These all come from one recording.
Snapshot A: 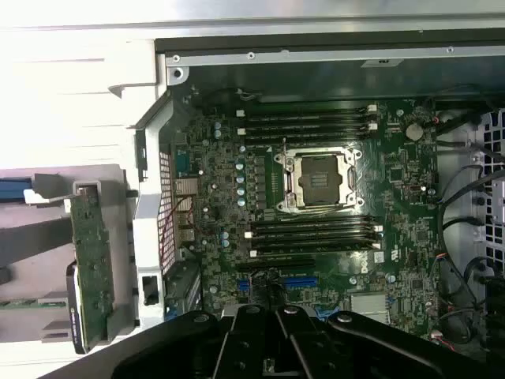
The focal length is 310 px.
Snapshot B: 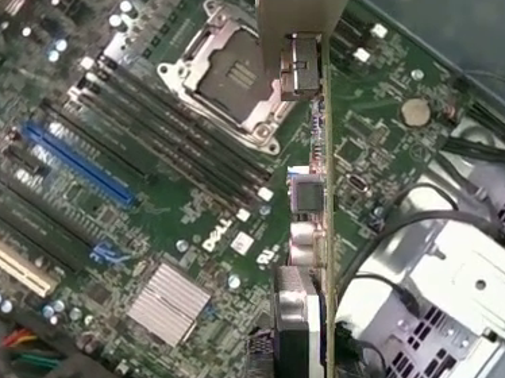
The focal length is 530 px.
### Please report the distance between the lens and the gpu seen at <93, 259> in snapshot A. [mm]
~317 mm.

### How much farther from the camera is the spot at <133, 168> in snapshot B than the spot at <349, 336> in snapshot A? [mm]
270 mm.

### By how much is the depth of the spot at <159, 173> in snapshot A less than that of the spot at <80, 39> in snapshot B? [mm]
155 mm.

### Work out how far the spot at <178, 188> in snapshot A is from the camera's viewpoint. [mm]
~327 mm.

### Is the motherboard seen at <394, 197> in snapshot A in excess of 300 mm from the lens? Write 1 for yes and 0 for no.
1

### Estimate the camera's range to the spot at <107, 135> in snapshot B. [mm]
~375 mm.

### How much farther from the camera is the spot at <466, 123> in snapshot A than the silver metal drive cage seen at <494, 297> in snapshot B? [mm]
91 mm.

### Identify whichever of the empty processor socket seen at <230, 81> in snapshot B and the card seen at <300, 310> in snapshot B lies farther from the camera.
The empty processor socket.

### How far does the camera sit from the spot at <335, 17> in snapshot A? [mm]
~368 mm.

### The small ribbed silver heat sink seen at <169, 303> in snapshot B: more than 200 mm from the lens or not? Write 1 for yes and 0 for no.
1

